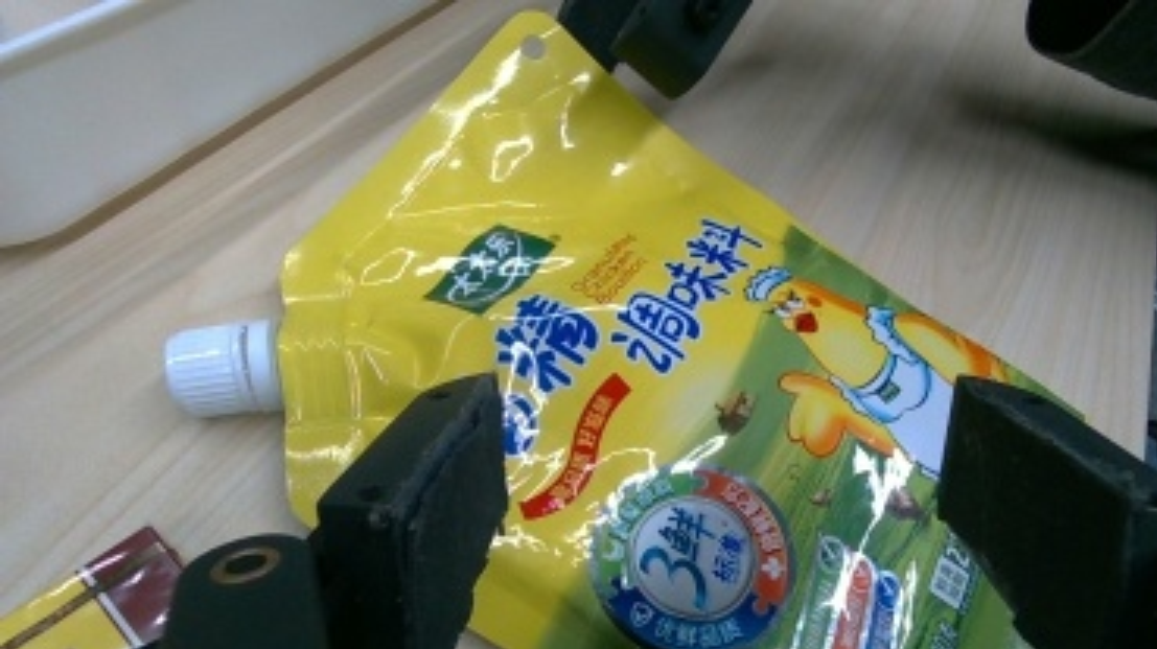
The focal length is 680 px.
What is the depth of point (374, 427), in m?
0.153
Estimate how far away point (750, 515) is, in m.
0.148
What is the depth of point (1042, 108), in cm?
30.5
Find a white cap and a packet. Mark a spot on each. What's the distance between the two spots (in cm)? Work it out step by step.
White cap: pixel (224, 380), depth: about 14.8 cm
Packet: pixel (732, 578), depth: about 14.1 cm
Offset across the image: about 11.8 cm
Depth offset = 14.8 - 14.1 = 0.7 cm
Straight-line distance = sqrt(offset across the image^2 + depth offset^2) = sqrt(11.8^2 + 0.7^2) = 11.8 cm
